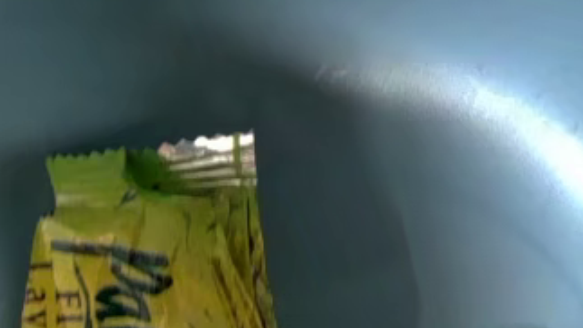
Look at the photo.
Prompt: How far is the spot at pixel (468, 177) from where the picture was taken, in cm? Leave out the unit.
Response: 12.0

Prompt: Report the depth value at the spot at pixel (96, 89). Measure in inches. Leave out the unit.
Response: 4.0

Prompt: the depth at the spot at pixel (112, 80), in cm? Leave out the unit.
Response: 10.2

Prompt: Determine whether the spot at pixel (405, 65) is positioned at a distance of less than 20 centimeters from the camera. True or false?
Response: true

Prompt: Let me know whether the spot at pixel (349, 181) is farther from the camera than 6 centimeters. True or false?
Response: true

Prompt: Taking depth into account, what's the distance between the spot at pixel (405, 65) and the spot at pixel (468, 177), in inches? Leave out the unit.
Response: 1.1

